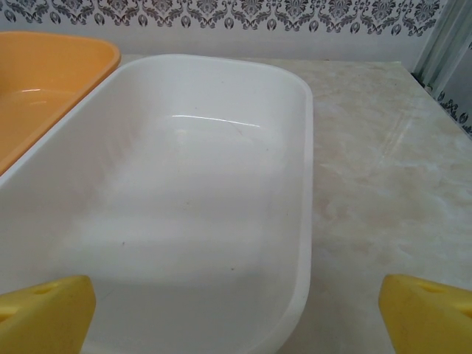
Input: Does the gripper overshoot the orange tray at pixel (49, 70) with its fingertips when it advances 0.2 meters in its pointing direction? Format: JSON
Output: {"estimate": false}
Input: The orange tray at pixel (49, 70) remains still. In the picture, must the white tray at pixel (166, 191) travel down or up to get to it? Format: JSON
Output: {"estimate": "up"}
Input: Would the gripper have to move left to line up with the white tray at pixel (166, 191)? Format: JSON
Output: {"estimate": true}
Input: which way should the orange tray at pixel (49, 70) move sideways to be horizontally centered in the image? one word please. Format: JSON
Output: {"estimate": "right"}
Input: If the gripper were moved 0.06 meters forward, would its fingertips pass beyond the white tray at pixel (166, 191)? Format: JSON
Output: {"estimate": false}
